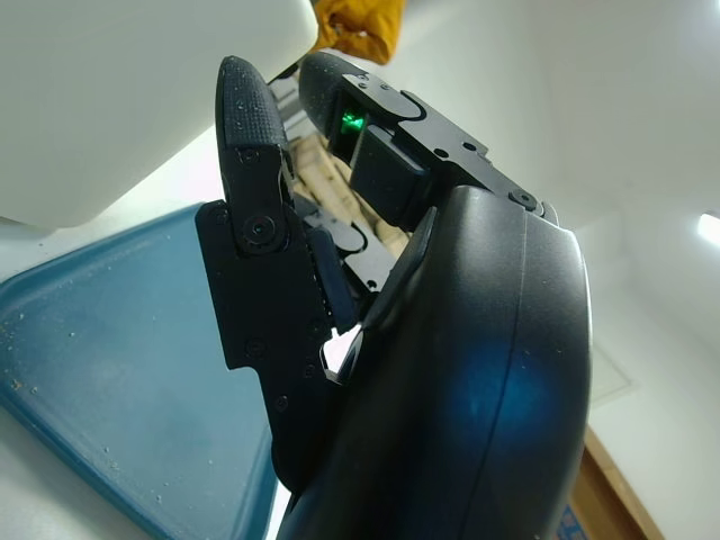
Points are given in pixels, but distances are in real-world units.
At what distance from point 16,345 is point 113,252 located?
0.08 metres

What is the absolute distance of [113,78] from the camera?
131mm

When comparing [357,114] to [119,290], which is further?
[119,290]

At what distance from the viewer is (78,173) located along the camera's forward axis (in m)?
0.16

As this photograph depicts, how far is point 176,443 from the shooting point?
0.596 feet

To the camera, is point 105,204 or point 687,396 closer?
point 105,204

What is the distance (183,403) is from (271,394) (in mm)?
160

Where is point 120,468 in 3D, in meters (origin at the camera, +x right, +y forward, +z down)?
(-0.103, 0.151, 0.093)

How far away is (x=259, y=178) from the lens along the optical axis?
7.7cm

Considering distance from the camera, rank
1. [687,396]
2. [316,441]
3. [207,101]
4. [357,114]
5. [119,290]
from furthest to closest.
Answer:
1. [687,396]
2. [119,290]
3. [207,101]
4. [357,114]
5. [316,441]

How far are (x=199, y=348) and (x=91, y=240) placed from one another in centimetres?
9.3

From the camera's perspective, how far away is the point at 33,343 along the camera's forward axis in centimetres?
14.5

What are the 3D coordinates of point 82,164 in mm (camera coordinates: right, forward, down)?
(-122, 154, -46)

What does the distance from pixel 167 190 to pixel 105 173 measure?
0.13 meters

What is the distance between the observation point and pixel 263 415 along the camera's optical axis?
0.826ft

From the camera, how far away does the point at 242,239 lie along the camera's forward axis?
0.07 metres

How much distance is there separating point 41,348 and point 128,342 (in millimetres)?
43

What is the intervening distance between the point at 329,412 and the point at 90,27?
0.15 m

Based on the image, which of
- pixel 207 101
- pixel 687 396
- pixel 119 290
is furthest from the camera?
pixel 687 396

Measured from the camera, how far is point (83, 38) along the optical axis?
0.12 meters

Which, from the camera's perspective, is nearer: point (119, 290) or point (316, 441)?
point (316, 441)

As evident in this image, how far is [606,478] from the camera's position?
2.54 meters

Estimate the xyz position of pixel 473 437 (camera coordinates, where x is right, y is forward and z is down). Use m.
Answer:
(0.019, 0.052, 0.027)
